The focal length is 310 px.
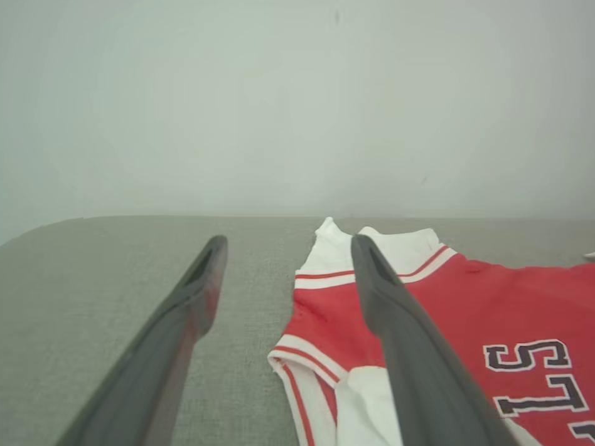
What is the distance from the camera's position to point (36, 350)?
20.2cm

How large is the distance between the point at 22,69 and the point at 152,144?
21.1 cm

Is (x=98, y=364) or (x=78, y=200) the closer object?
(x=98, y=364)

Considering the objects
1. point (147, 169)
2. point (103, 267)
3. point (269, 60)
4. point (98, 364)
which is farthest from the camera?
point (147, 169)

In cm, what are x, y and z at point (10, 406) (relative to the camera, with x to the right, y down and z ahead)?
(-18.0, 11.5, 16.7)

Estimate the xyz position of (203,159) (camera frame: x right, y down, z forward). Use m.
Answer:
(-0.159, -0.108, 0.514)

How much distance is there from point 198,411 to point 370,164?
18.58 inches

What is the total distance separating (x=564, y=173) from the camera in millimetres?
589

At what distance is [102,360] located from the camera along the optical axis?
0.197 meters

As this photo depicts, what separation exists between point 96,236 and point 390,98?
18.48 inches

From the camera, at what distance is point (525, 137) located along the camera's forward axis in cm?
54.9

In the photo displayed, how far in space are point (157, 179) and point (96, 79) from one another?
0.171 meters

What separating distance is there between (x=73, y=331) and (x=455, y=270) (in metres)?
0.328

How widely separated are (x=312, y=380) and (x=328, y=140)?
0.410 meters

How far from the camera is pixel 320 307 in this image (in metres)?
0.234

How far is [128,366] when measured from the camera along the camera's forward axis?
2.40 inches

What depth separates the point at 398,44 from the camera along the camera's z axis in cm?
46.5

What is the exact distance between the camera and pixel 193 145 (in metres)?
0.502

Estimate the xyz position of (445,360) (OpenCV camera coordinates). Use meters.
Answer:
(0.030, 0.028, 0.060)

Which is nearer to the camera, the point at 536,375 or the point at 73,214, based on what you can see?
the point at 536,375

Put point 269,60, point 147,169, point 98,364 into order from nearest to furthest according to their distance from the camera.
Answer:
point 98,364
point 269,60
point 147,169

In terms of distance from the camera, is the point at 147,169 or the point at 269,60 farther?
the point at 147,169

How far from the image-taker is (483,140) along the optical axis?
546 millimetres
